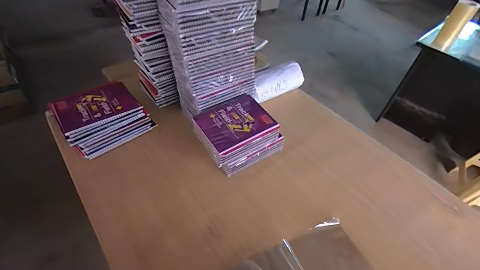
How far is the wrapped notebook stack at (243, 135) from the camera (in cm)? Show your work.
Opposite edges: (206, 149), (271, 116)
True size: about 21.9 cm
Size in the image = sqrt((271 - 206)^2 + (149 - 116)^2) = 73 px
Focal length: about 250 px
Depth = focal length * true size / size in the image = 250 * 21.9 / 73 = 75.0 cm
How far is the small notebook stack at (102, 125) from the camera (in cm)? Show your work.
Opposite edges: (62, 135), (135, 98)
True size: about 24.7 cm
Size in the image = sqrt((135 - 62)^2 + (135 - 98)^2) = 82 px
Depth = focal length * true size / size in the image = 250 * 24.7 / 82 = 75.3 cm
